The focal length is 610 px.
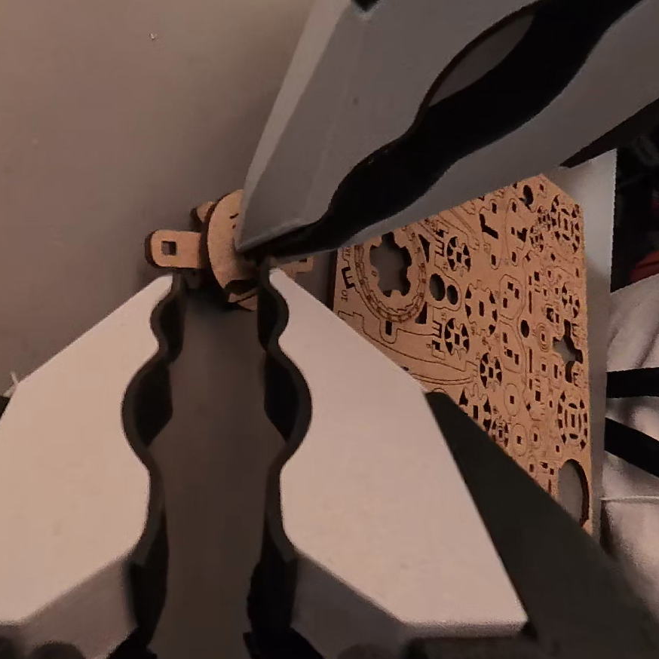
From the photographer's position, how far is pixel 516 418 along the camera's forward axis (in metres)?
0.264

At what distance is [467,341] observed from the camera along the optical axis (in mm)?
245

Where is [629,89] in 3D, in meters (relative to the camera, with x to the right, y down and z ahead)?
(0.053, -0.044, 0.123)

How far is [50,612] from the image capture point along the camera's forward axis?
0.061m

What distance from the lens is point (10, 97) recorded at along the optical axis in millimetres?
125

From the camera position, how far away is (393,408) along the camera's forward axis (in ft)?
0.313

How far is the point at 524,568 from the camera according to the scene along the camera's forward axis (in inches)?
2.91

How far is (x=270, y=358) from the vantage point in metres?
0.104

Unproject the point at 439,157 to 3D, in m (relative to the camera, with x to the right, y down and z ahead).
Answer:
(0.021, -0.035, 0.129)

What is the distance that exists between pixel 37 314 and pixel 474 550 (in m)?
0.098

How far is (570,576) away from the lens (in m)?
0.074

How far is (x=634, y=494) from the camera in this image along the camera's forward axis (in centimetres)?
30.8

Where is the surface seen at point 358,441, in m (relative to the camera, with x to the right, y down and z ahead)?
(0.003, 0.016, 0.088)
